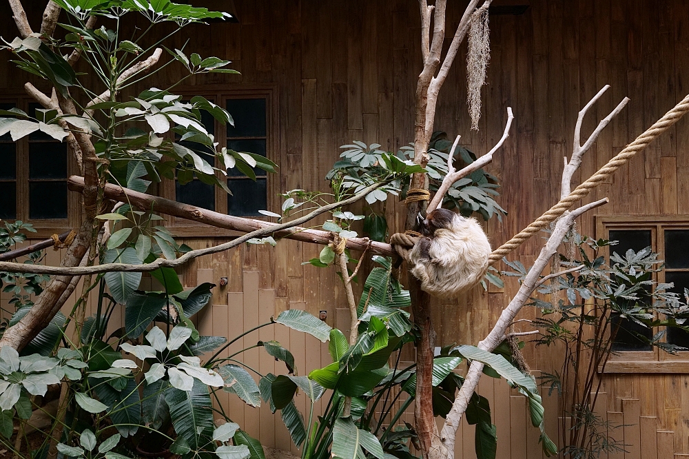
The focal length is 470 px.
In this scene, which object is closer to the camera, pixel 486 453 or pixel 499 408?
pixel 486 453

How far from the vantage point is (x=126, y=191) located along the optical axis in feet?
6.08

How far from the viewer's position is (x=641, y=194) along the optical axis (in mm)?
3209

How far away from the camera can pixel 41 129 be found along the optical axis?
1407 mm

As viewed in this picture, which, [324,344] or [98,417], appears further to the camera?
[324,344]

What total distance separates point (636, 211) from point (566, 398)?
4.44 ft

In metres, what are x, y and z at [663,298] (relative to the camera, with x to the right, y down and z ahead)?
(1.81, 0.39, 2.65)

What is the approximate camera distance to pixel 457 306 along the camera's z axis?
10.5 feet

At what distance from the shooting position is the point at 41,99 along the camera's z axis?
177 centimetres

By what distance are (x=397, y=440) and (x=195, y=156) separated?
1.74m

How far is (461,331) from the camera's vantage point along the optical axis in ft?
10.5

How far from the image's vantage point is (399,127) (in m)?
3.25

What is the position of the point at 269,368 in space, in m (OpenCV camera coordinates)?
(-0.51, 0.95, 3.19)

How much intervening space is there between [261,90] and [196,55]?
172cm

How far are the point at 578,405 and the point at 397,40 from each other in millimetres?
2695

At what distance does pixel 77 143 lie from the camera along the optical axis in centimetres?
182

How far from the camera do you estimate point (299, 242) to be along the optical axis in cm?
327

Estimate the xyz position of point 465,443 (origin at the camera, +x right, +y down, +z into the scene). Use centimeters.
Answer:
(81, 144, 313)

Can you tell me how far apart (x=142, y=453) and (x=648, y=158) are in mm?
3623

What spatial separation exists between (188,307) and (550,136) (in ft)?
8.51

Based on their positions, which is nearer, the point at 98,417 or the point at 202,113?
the point at 98,417
